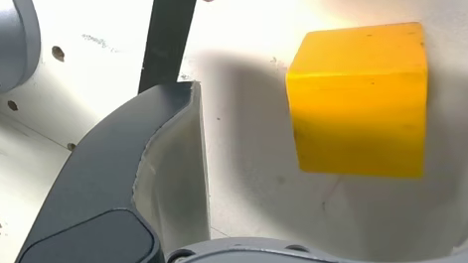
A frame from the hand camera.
the yellow cube measured width ... 40 mm
